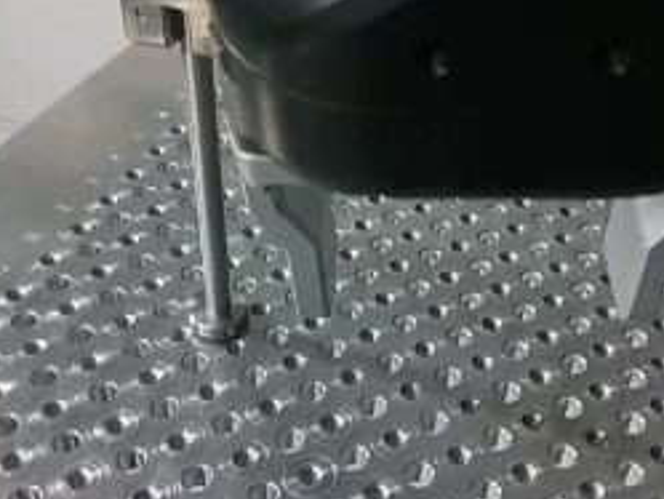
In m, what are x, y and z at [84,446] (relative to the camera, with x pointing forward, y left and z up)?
(0.242, 0.071, -0.057)

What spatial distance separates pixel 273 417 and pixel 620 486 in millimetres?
106

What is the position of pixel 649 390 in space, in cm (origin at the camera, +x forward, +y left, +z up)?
(26.2, -10.6, -4.7)

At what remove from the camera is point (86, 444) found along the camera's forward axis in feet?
0.797

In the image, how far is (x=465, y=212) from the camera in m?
0.337

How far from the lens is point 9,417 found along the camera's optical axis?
251mm

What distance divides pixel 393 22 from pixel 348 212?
0.857ft

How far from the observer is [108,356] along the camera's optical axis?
0.271 metres

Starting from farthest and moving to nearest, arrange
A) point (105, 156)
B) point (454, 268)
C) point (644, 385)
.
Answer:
1. point (105, 156)
2. point (454, 268)
3. point (644, 385)

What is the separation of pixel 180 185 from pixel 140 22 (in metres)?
0.143

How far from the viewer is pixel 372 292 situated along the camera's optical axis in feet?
0.972

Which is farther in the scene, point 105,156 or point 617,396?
point 105,156

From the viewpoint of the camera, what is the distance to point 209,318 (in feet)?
0.905

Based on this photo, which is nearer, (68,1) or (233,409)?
(233,409)

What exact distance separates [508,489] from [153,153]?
0.218m

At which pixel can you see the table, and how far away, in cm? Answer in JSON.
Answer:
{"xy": [441, 441], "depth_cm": 24.5}

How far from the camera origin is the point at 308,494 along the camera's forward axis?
0.230 m

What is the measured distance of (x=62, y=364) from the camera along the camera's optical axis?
26.7 cm
